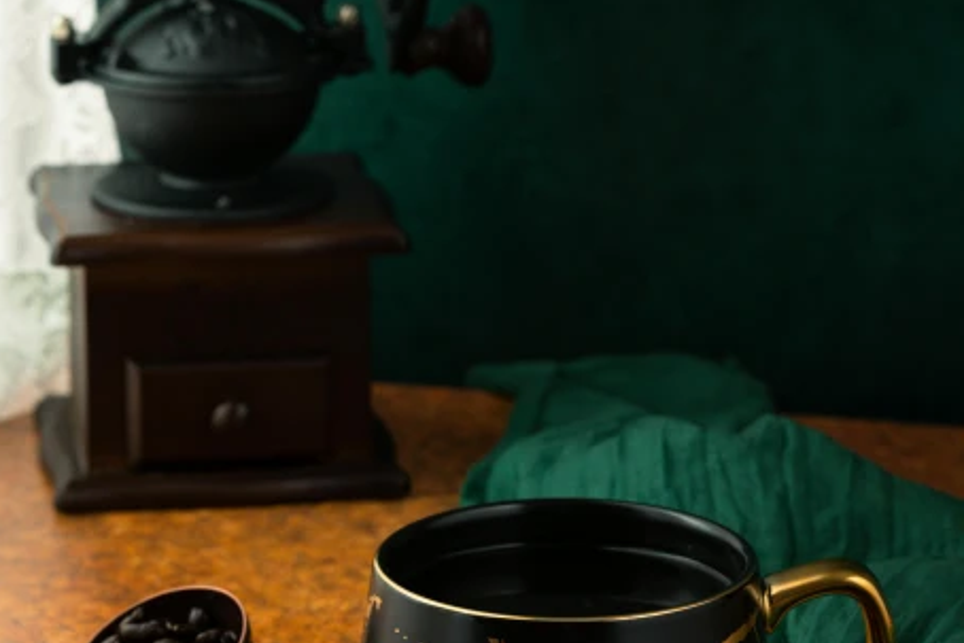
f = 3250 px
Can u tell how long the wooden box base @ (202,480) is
14.2 cm
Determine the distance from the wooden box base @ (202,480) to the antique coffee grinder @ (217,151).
12.8 cm
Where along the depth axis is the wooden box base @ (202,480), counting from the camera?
125.9 cm
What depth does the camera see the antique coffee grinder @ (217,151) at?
127.0 cm
